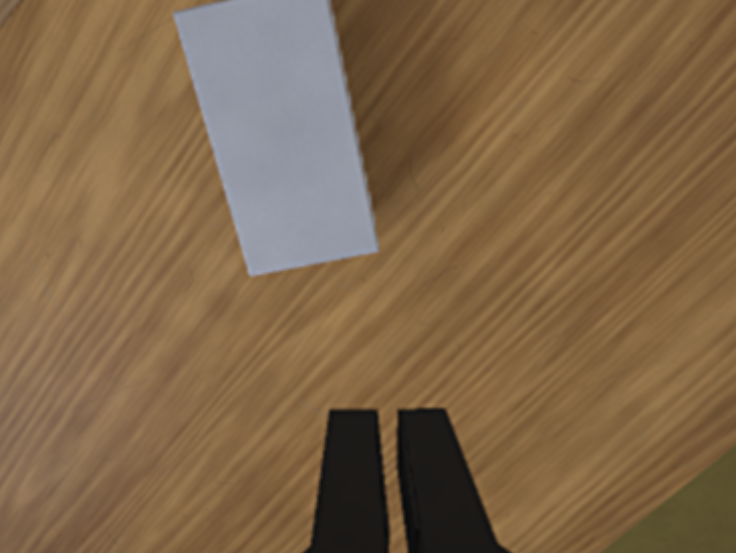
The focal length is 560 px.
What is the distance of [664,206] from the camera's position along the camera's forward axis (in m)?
0.251

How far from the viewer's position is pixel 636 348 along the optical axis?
0.281 meters

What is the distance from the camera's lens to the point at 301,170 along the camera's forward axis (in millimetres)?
200

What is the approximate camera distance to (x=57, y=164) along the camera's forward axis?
23.3 centimetres

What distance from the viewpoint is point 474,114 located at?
9.10 inches

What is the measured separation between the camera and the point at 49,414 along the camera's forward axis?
287mm

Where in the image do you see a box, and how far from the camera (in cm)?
(281,124), 19.2 cm

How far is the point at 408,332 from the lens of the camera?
0.274 m

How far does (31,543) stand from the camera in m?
0.323
